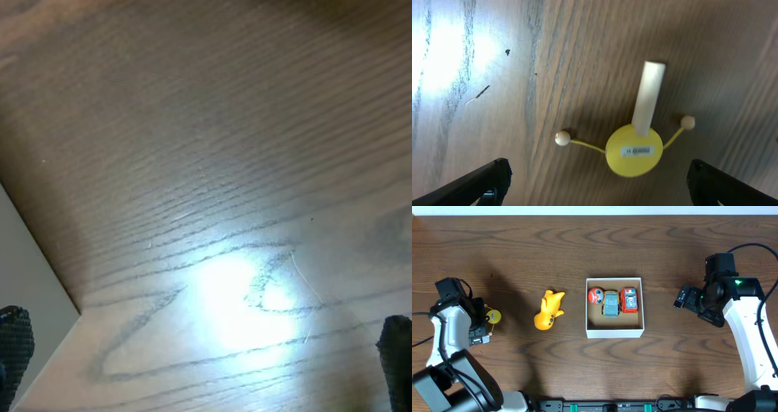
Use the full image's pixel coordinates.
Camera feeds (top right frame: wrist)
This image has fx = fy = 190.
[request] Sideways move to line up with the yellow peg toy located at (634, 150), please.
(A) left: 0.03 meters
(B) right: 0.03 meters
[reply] B
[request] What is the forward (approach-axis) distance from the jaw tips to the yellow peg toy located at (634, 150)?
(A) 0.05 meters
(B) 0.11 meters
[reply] A
